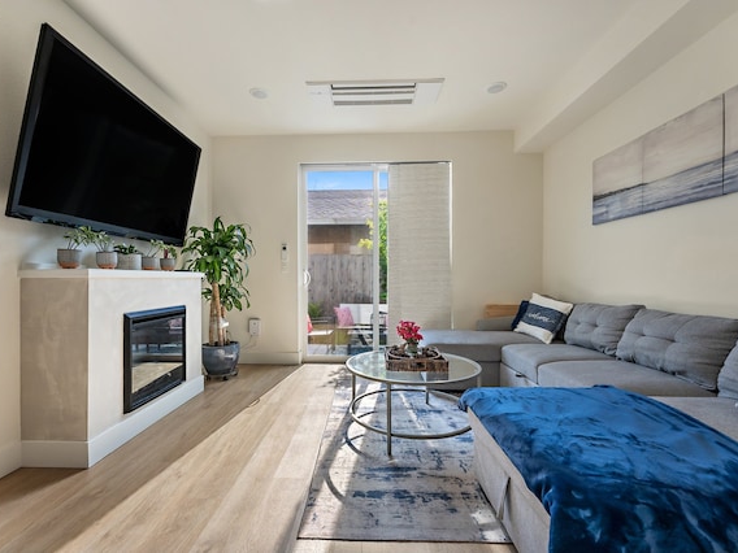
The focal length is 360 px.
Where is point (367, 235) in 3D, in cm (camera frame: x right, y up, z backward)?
(-4, 49, -430)

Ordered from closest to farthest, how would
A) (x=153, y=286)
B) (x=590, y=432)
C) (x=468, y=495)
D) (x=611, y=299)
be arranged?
(x=590, y=432)
(x=468, y=495)
(x=153, y=286)
(x=611, y=299)

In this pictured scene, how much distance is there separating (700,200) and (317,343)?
3571 millimetres

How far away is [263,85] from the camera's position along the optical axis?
303 centimetres

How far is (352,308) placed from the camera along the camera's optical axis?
433 centimetres

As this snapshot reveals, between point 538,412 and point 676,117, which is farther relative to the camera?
point 676,117

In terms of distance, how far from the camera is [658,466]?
3.44ft

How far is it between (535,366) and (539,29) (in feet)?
7.36

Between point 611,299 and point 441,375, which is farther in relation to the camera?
point 611,299

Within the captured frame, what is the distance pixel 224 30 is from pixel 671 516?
314cm

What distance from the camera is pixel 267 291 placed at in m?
4.14

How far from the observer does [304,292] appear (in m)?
4.28

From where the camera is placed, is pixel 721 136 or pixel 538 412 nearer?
pixel 538 412

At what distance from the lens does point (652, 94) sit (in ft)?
8.33

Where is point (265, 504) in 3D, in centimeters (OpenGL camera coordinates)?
(-47, -102, -159)

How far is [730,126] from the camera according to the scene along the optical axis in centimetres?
199

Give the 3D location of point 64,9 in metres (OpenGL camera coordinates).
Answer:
(-1.84, 1.61, -2.09)

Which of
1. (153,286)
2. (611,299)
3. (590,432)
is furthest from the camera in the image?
(611,299)

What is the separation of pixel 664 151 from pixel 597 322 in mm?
1231

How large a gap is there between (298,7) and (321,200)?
2.27 meters

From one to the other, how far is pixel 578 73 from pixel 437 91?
3.52ft

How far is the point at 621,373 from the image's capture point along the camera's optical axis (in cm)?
207

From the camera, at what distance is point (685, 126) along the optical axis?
89.4 inches
